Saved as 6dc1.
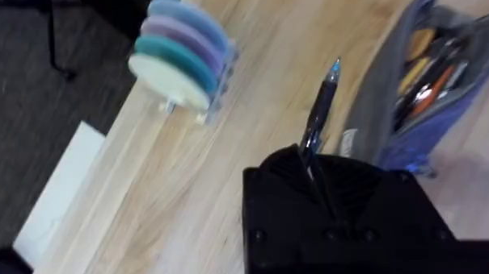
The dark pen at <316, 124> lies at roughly 19.7 centimetres from the camera.
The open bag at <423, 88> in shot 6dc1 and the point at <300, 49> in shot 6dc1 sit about 16.0 centimetres from each other.
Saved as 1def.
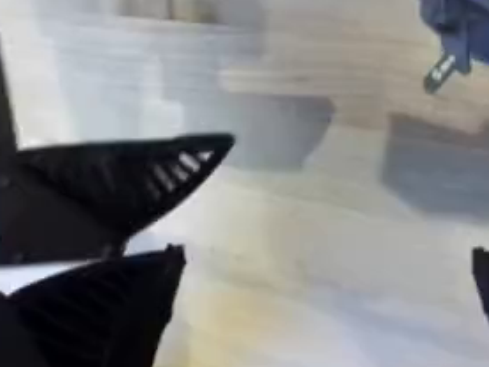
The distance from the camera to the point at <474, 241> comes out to 31.6 centimetres.
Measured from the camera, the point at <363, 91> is 33.1 centimetres away.
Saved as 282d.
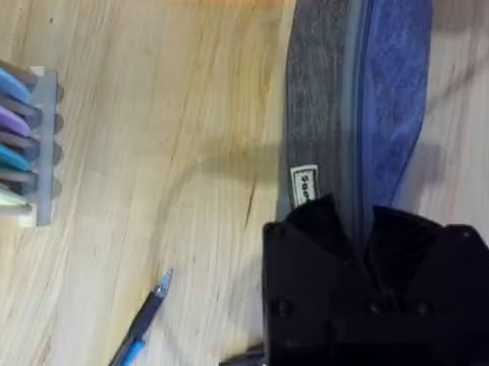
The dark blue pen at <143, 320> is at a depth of 27.0 centimetres.
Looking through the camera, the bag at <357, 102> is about 17.2 centimetres away.
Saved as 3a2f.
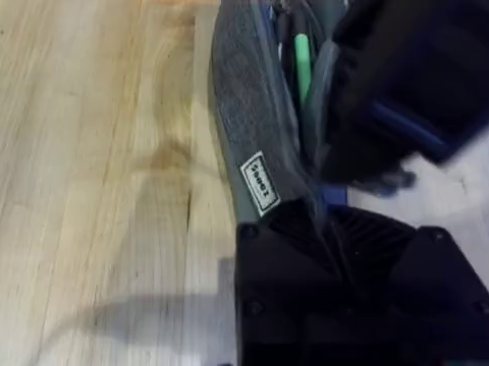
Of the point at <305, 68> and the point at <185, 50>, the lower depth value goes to the point at <305, 68>.
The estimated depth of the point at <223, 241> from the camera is 26.6 centimetres.
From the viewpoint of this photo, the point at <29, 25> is 33.9 centimetres away.
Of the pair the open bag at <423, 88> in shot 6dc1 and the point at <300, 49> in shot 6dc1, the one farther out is the point at <300, 49> in shot 6dc1.
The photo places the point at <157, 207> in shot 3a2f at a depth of 27.3 centimetres.
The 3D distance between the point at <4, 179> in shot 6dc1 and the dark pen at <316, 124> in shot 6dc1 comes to 214.6 centimetres.
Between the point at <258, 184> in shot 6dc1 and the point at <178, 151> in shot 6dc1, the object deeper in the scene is the point at <178, 151> in shot 6dc1.
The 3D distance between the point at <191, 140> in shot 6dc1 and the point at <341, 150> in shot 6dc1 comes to 20.7 centimetres.
